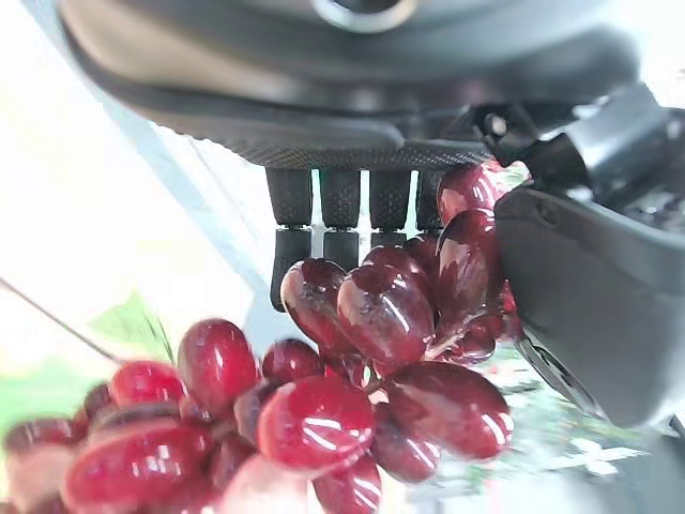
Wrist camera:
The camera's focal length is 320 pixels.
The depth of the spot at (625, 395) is 2.7 inches.
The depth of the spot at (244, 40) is 1.5 inches.
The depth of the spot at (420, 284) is 2.5 inches.
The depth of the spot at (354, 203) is 4.6 inches.
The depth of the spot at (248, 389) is 2.5 inches.
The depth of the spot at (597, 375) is 2.9 inches.
